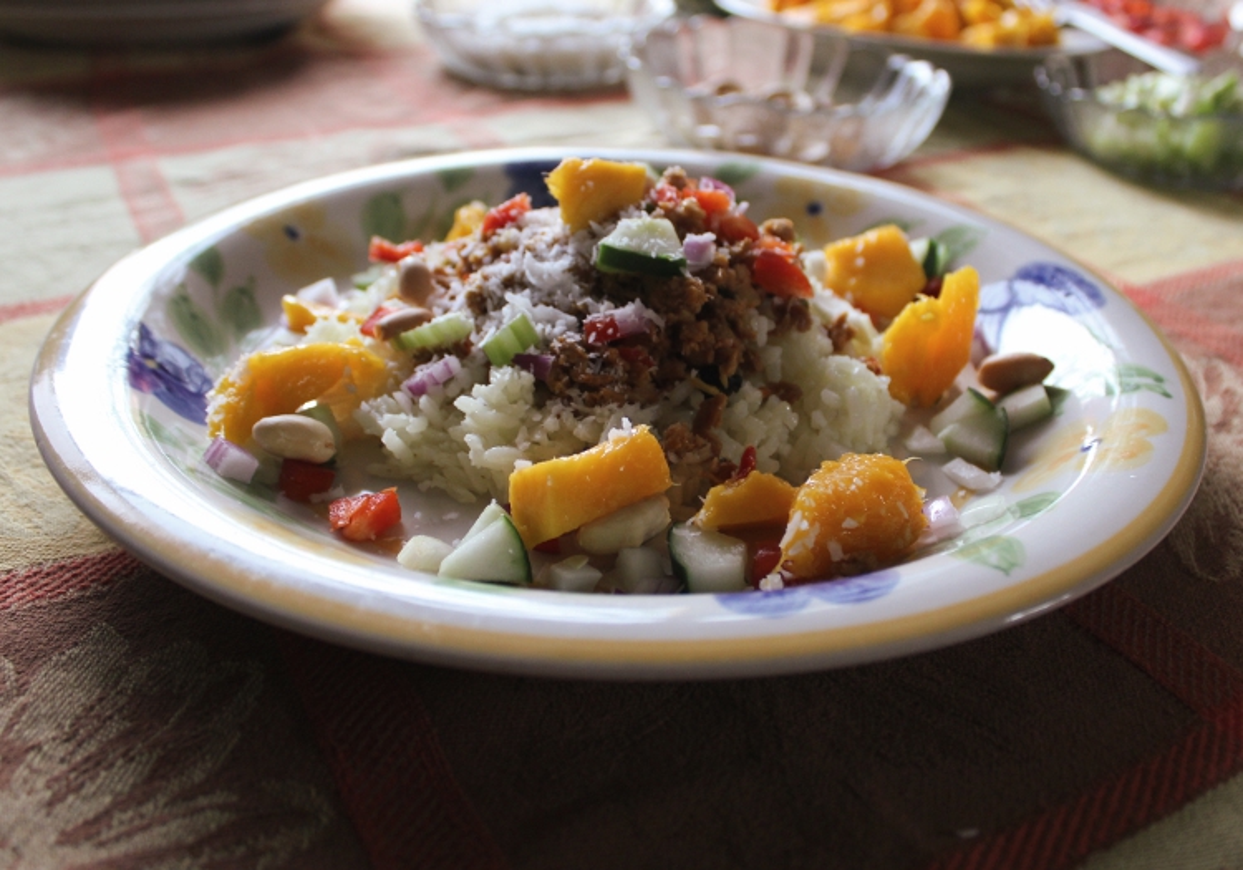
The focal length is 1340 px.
> Please tell me the depth of the diced cucumber at [489, 552] as seen from the camera. A rough figure will do. Spell it out.
Twenty-five centimetres
> How wide is the roasted peanut at [295, 438], for grasping purposes? A rough figure will do. Spell it out.
One centimetre
> Sanity check: how long is the roasted peanut at [295, 438] really? A rough figure will do. Spell it out.
Two centimetres
> How much distance separates the camera from the glass bowl at [784, 93]? A rough figure will do. Spell it out.
Forty-seven centimetres
> how long is the thing, the glass bowl at [784, 93]
A rough figure will do. Spell it out.
Eleven centimetres
> Depth estimate for the roasted peanut at [295, 438], please. A rough figure will do. Spell it out.
Twenty-eight centimetres
